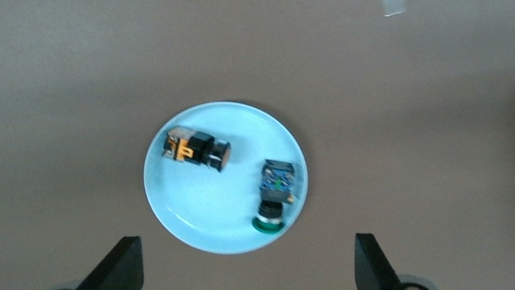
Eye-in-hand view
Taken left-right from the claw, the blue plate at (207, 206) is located 6.9 centimetres left.
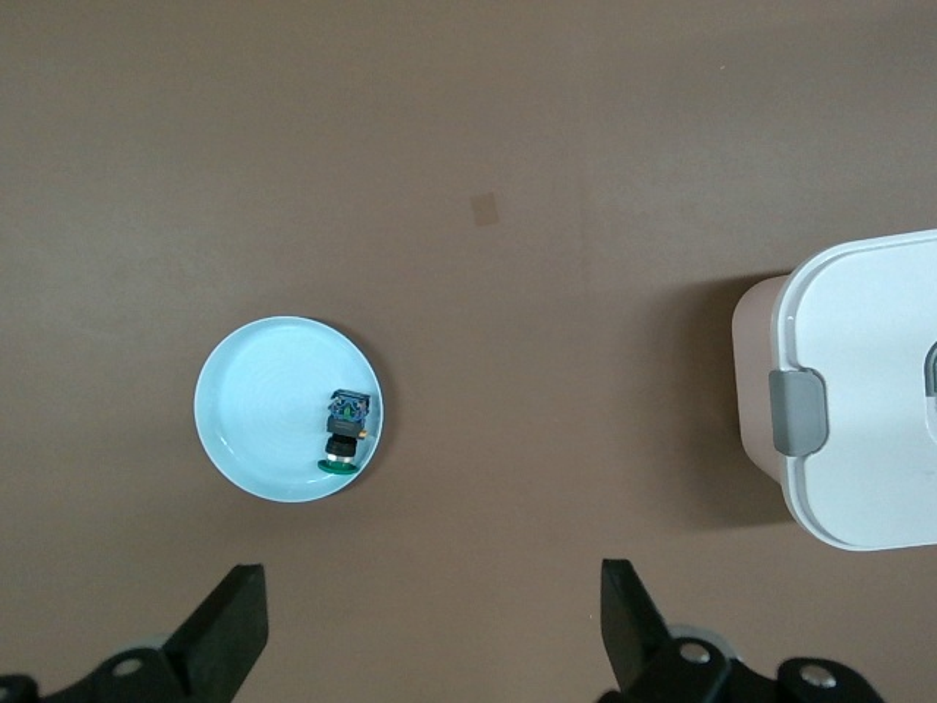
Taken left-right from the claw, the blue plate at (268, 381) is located 19.4 centimetres left.
